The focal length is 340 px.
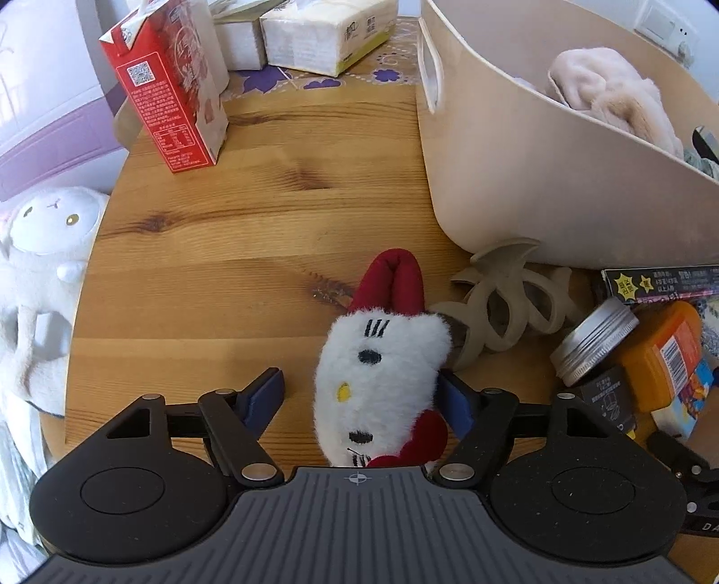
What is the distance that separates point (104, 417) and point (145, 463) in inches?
5.63

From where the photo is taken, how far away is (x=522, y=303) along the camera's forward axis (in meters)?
0.15

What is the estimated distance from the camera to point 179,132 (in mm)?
169

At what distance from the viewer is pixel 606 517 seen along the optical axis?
0.04m

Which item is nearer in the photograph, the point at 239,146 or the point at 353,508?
the point at 353,508

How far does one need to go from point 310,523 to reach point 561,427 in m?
0.06

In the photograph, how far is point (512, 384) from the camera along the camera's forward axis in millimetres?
161

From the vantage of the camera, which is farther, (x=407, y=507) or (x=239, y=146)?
(x=239, y=146)

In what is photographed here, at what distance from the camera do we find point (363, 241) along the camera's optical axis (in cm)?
18.6

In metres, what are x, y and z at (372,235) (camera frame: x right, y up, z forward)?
(0.006, 0.036, 0.187)

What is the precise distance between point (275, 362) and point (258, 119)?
0.18m

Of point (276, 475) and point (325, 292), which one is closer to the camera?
point (276, 475)

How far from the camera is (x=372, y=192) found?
0.653 feet

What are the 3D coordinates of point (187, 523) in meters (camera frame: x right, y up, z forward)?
(-0.029, -0.038, 0.040)

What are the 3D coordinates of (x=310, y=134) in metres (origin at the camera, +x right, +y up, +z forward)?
(-0.037, 0.116, 0.216)

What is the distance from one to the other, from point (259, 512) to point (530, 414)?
80 mm

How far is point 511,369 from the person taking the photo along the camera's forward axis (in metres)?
0.16

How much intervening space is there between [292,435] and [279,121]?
0.702ft

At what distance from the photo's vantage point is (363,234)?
0.19m

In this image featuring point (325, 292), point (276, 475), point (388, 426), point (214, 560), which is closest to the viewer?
point (214, 560)

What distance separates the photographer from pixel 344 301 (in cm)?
17.1

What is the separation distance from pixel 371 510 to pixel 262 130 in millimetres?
245

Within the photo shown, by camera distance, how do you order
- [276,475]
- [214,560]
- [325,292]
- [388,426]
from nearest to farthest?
[214,560] < [276,475] < [388,426] < [325,292]
